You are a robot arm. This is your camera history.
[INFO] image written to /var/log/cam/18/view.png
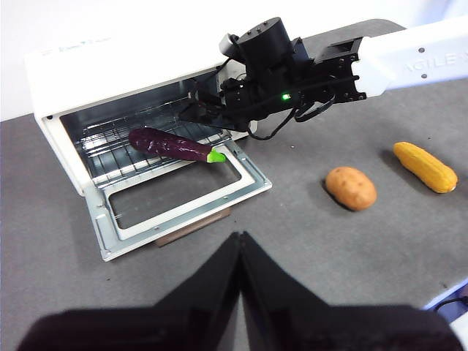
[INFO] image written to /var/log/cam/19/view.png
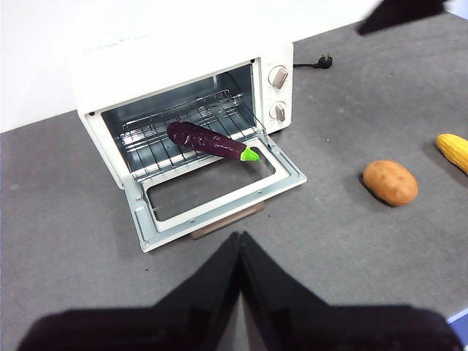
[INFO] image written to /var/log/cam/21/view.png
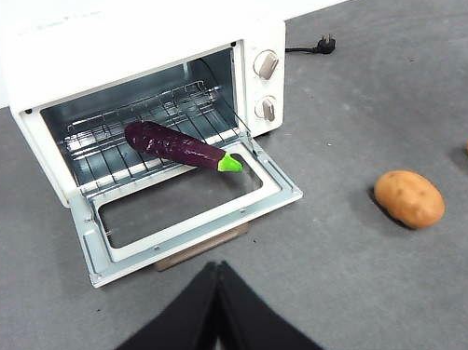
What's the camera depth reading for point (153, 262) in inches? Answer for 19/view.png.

21.0

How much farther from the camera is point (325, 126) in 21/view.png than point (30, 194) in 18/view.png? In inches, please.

4.0

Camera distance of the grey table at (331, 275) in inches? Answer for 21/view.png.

20.8

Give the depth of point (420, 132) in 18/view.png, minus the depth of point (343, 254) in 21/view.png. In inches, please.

6.9

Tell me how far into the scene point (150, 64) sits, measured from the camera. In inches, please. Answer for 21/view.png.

20.4

